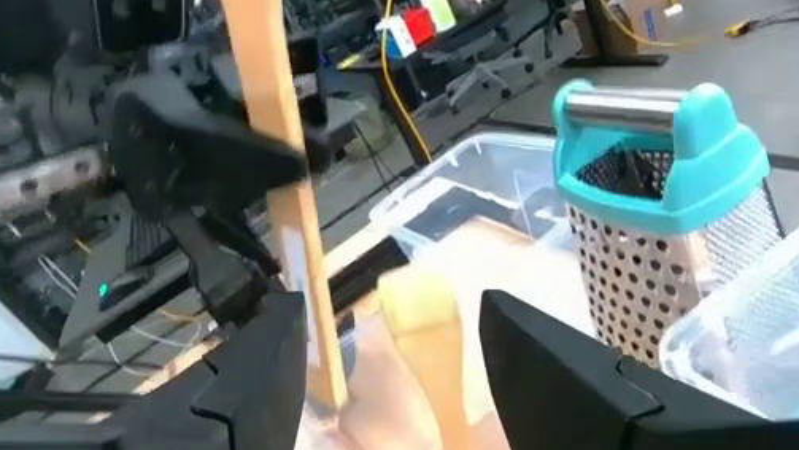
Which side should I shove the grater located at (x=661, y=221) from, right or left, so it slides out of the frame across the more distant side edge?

Right.

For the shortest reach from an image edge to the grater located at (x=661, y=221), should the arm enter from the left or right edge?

Right.

